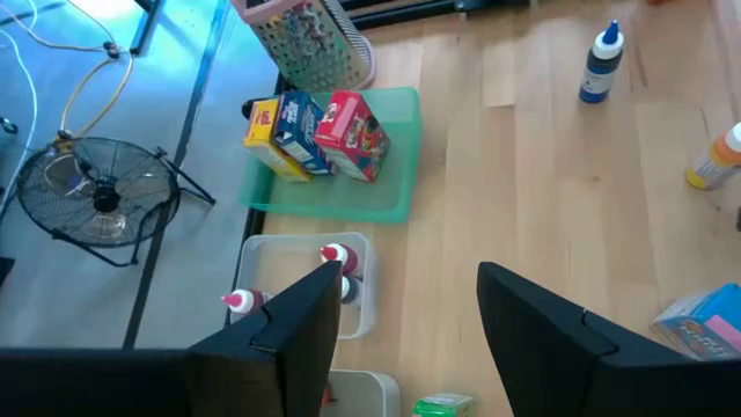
**Question:** Should the hand be moved left or right to match up with the blue box near (x=703, y=327)?
**Answer:** right

**Question:** Where is the blue box near (x=703, y=327) vertically relative to where my hand is pointing, in the wrist camera image (inches)? Write numbers in words.
**Answer:** down: five inches

**Question:** How far forward along the tool axis does the blue box near (x=703, y=327) sit relative to the gripper's fingertips (inches)? Write numbers in words.
**Answer:** six inches

